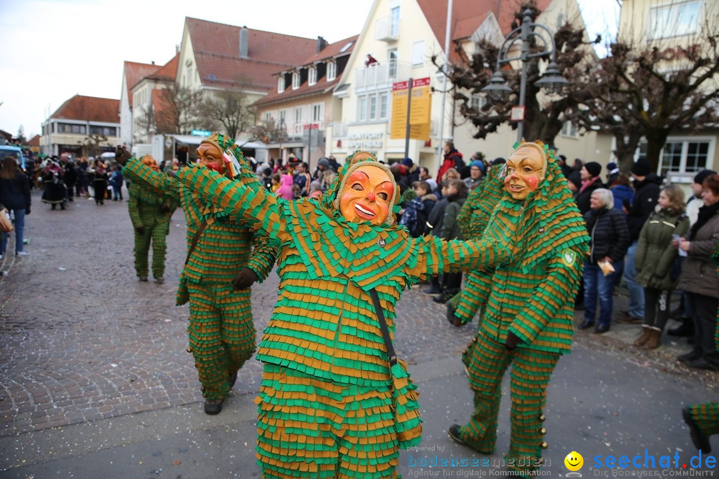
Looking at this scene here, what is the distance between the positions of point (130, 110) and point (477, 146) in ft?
173

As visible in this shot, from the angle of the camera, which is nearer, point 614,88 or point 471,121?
point 614,88

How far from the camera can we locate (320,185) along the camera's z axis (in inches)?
382

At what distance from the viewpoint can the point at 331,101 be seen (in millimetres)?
30953

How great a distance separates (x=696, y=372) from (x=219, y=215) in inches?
194

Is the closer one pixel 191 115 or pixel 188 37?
pixel 191 115

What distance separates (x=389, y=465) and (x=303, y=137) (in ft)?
55.8

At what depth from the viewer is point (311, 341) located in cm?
216

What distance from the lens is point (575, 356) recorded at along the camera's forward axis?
5398 mm

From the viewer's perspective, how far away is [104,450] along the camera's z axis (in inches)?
127

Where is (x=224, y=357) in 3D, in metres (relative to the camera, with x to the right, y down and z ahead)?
(-1.04, 0.91, 3.85)

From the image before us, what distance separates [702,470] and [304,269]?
3179 millimetres

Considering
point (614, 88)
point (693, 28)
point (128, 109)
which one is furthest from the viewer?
point (128, 109)

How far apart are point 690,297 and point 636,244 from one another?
1.75m

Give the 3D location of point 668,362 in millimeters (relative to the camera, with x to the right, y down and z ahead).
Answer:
(3324, 1323, 5379)

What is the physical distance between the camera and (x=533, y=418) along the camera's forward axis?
3.09 m

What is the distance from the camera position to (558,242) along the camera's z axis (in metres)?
3.06

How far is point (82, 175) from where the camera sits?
22.2 m

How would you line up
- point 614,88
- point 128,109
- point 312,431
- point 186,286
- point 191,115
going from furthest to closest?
point 128,109
point 191,115
point 614,88
point 186,286
point 312,431

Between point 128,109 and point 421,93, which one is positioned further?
point 128,109

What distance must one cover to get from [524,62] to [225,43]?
138 feet

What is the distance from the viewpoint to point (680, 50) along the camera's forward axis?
11.2 metres

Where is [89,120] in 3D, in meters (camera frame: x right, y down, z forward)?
(-38.38, -16.99, 71.00)
